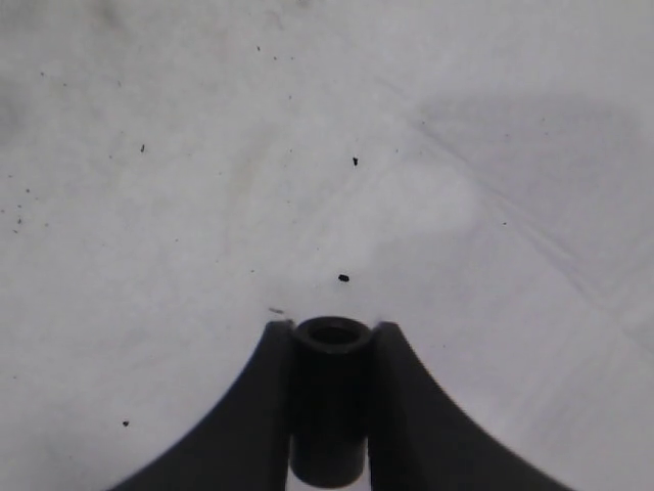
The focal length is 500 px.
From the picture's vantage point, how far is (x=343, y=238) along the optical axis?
0.217 metres

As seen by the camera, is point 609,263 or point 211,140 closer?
point 211,140

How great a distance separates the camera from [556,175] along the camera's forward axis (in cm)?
23.0

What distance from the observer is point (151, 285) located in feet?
0.676

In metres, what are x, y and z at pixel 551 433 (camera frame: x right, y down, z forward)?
(0.103, 0.097, 0.236)

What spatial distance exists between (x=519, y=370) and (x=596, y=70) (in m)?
0.142

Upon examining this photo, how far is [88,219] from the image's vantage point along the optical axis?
0.660 ft

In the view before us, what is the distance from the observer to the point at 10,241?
0.647 ft

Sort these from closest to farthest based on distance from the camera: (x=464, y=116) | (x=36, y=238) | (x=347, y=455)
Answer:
1. (x=347, y=455)
2. (x=36, y=238)
3. (x=464, y=116)

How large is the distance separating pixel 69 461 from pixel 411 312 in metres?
0.154

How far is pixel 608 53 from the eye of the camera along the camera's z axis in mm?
231

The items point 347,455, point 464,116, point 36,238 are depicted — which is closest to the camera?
point 347,455

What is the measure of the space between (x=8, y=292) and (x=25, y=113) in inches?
2.76

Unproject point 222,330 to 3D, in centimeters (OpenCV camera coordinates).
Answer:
(-4.5, 4.5, 21.1)

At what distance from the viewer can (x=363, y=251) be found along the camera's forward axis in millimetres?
219

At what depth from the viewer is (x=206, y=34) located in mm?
205

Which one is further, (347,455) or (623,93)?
(623,93)

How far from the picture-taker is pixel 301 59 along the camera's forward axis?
0.693 ft

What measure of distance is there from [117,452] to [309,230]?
12.0 centimetres

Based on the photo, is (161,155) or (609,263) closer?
(161,155)

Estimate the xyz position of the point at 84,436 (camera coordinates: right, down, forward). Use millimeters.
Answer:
(-100, 86, 205)

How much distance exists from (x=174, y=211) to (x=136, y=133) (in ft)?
0.112
